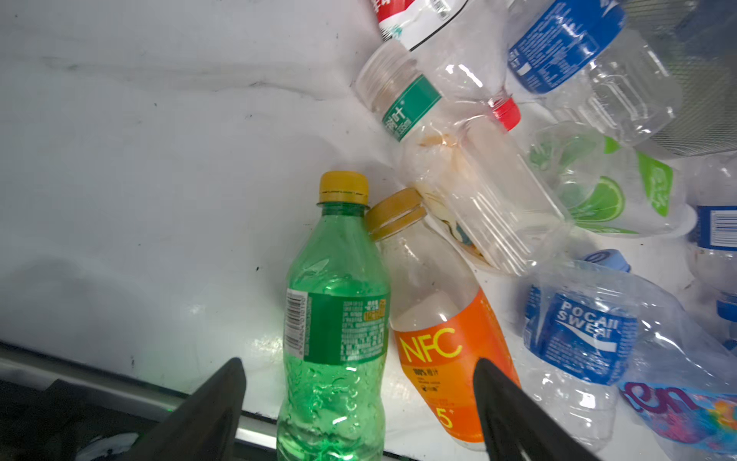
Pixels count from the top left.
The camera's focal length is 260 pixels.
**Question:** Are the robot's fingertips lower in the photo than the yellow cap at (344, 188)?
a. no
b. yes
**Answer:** b. yes

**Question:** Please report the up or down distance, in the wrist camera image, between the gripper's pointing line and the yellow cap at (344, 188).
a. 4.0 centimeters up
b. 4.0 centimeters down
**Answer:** a. 4.0 centimeters up

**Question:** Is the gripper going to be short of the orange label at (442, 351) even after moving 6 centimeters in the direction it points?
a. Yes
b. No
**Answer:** b. No

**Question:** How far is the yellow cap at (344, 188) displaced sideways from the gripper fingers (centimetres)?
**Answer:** 0.8 centimeters left

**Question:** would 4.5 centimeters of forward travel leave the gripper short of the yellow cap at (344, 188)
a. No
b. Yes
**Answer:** b. Yes

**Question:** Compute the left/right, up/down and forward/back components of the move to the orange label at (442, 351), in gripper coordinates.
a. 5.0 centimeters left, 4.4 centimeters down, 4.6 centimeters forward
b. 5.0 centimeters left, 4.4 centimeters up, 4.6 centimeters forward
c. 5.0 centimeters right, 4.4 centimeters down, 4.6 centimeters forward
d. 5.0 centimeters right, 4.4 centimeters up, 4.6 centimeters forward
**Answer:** c. 5.0 centimeters right, 4.4 centimeters down, 4.6 centimeters forward

